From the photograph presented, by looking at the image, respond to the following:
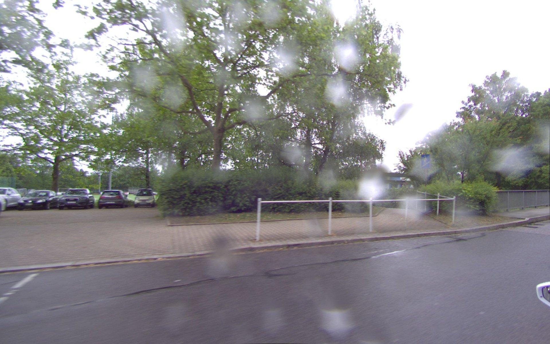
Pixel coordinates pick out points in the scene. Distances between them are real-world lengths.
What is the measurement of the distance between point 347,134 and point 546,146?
22.3 metres

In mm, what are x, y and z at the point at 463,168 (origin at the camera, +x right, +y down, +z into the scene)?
(9190, -265, 13869)

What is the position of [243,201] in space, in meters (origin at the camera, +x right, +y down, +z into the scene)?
(-1.37, 1.05, 11.36)

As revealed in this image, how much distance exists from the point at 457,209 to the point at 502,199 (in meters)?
4.58

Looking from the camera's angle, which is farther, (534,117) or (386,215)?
(534,117)

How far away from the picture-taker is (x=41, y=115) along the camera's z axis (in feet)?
75.4

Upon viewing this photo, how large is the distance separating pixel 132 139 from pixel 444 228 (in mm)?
19780

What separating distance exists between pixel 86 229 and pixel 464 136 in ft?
48.6

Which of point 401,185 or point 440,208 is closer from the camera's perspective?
point 440,208

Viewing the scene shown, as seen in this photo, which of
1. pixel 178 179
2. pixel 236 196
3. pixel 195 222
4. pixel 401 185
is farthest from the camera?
pixel 401 185

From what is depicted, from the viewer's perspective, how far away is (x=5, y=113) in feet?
66.1

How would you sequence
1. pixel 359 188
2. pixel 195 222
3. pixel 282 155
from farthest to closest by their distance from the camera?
pixel 282 155 > pixel 359 188 > pixel 195 222

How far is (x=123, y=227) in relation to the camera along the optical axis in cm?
873

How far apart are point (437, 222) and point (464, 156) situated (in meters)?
4.84

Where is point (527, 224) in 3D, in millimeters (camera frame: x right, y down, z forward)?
(9208, 1777, 10385)

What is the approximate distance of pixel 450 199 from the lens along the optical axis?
11.7 meters

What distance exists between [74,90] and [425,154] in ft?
54.2

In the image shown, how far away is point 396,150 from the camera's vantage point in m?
19.4

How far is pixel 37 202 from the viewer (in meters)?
20.2

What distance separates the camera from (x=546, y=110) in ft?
89.0

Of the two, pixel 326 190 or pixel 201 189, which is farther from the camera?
pixel 326 190

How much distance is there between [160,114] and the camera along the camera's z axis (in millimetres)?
15639

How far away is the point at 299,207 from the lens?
11744 mm
